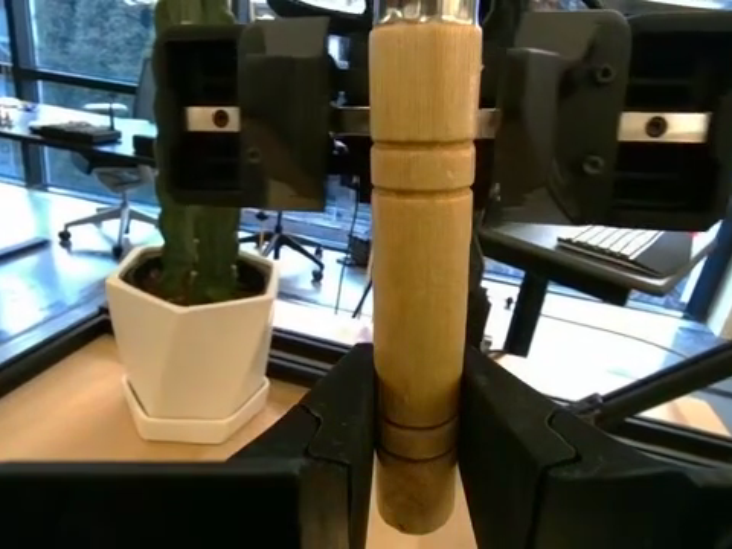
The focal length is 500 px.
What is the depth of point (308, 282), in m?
2.716
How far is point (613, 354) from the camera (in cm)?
244.5
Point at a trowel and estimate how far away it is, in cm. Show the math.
Position in the image: (429, 246)
Edges: (371, 267), (468, 267)
Apparent span = 468 - 371 = 97 px
True span ≈ 1.7 cm
Depth = focal length × true span / apparent span = 500 × 1.7 / 97 = 8.8 cm
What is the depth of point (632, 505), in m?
0.041
